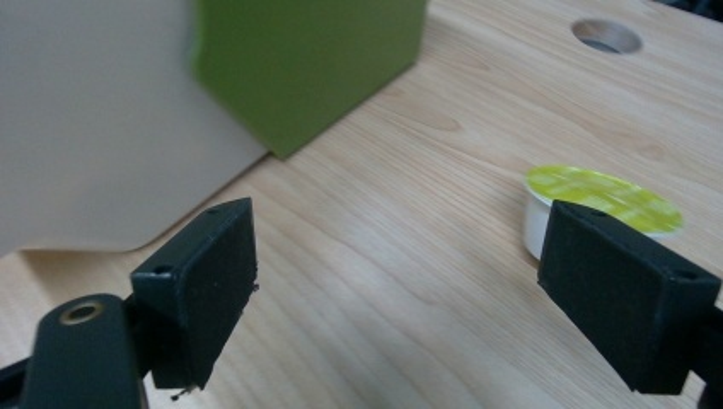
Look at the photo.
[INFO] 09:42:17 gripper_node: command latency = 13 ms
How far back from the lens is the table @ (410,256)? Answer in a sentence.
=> The table @ (410,256) sits 6.3 in from the camera.
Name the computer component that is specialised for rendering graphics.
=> The GPU
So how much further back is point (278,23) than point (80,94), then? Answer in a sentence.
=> The depth of point (278,23) minus the depth of point (80,94) comes out to 1.4 in.
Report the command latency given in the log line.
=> The command latency is 13 ms.
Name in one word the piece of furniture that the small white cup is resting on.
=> Table
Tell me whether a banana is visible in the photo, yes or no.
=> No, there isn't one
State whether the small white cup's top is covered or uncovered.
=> Covered by a lid
